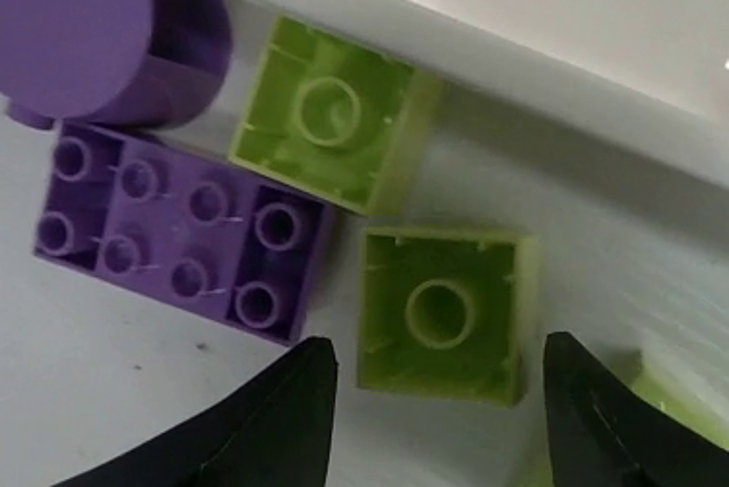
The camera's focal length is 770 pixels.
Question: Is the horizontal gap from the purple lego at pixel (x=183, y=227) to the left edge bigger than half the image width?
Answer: no

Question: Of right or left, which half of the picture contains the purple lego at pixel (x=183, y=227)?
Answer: left

